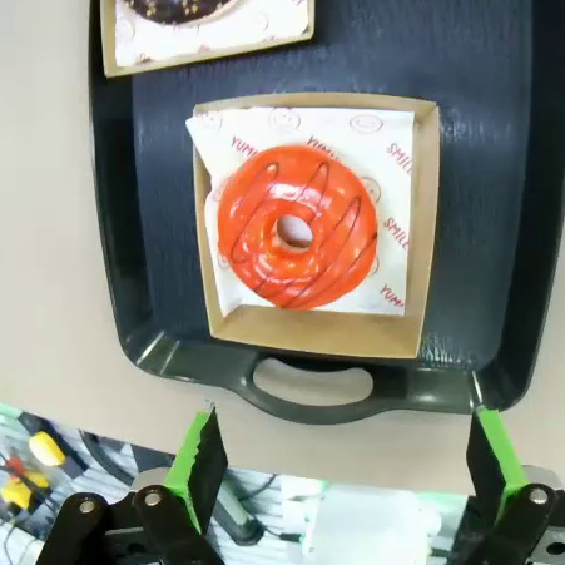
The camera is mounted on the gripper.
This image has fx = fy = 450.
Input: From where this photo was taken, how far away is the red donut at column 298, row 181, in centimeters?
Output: 23 centimeters
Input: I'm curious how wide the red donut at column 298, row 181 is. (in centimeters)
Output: 9 centimeters
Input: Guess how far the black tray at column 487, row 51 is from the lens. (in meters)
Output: 0.22 meters
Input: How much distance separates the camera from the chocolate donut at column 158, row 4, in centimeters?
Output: 21 centimeters
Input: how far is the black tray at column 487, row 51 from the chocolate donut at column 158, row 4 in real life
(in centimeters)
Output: 19 centimeters
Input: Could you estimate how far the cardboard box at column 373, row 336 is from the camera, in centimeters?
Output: 28 centimeters
